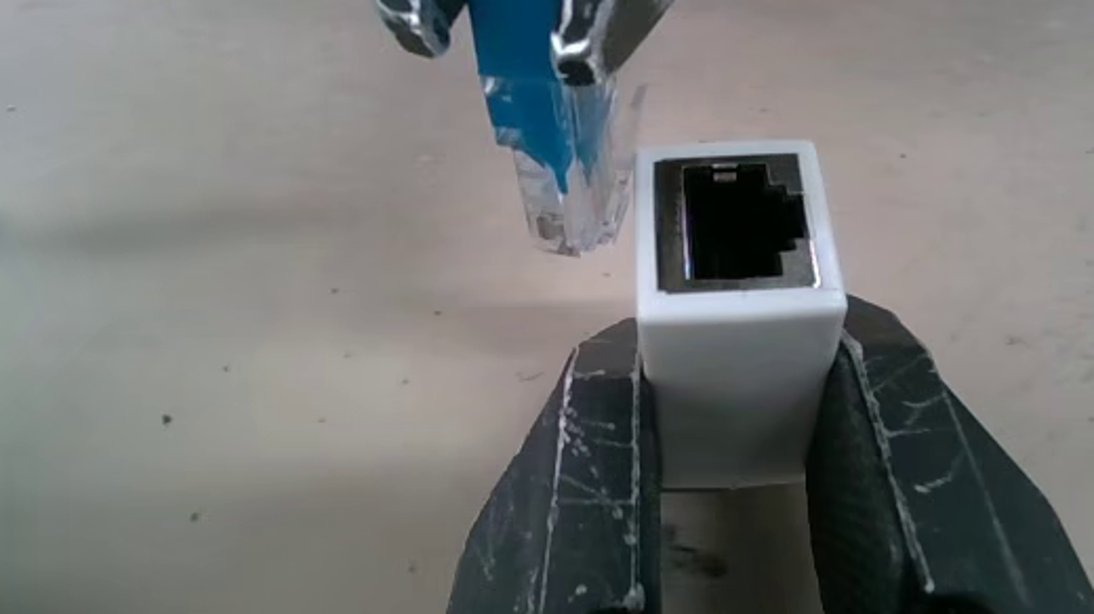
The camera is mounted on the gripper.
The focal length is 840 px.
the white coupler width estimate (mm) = 18
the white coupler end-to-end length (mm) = 36
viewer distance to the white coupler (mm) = 74
